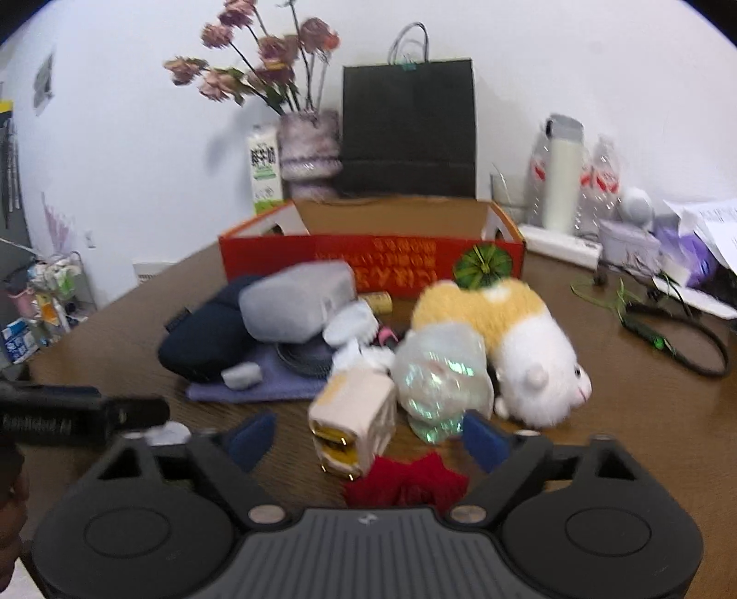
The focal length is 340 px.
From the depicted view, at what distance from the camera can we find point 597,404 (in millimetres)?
204

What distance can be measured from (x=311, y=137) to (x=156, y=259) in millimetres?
830

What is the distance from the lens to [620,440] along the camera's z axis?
0.569 ft

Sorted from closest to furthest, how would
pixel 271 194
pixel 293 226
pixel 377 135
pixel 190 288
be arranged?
pixel 190 288 → pixel 293 226 → pixel 377 135 → pixel 271 194

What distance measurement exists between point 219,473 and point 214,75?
2.291ft

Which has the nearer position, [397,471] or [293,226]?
[397,471]

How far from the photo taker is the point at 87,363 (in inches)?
10.84

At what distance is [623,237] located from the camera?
0.40 m

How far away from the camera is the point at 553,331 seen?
0.20 m

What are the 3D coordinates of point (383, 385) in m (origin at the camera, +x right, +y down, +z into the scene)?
(0.007, 0.028, 0.180)

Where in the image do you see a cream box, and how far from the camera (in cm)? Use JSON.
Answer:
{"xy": [355, 422], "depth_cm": 15.8}

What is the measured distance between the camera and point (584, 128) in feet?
1.62

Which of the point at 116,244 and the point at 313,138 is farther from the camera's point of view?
the point at 116,244

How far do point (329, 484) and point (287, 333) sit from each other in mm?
120

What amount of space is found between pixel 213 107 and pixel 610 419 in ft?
3.41

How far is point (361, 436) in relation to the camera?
15.6cm

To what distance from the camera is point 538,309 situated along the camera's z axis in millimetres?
218

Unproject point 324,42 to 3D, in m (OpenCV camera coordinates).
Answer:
(-0.074, -0.469, 0.403)
